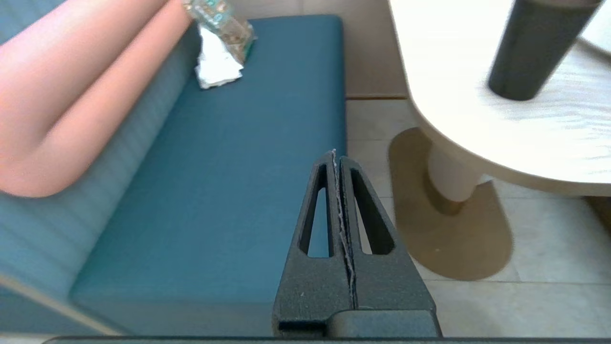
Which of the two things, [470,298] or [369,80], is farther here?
[369,80]

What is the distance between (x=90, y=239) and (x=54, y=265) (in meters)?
0.081

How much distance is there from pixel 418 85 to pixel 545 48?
0.465 ft

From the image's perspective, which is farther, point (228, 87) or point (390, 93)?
point (390, 93)

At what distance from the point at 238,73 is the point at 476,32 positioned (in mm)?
743

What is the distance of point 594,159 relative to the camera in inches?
12.77

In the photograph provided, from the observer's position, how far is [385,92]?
1622 millimetres

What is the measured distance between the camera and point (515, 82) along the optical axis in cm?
37.7

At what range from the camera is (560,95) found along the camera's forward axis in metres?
0.398

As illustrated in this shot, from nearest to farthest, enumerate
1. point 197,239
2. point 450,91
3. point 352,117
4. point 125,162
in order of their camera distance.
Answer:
point 450,91 → point 197,239 → point 125,162 → point 352,117

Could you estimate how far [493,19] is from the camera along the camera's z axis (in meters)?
0.553

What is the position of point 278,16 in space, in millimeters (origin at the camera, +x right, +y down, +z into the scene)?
(-128, -710, 1376)

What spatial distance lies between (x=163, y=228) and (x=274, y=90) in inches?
21.04

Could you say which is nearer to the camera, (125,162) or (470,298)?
(125,162)

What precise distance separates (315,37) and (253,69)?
30.5cm

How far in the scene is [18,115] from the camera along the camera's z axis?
469mm

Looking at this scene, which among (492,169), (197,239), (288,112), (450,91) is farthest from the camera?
(288,112)

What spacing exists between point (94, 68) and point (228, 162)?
334mm

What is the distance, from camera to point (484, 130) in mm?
360

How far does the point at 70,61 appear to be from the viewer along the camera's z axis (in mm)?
557

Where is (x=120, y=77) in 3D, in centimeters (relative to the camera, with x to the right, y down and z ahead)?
(-40.6, -21.6, 66.9)

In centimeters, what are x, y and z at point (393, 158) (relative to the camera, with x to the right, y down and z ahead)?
(36.6, -7.7, 131.5)

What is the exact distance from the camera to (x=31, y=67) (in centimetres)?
49.2
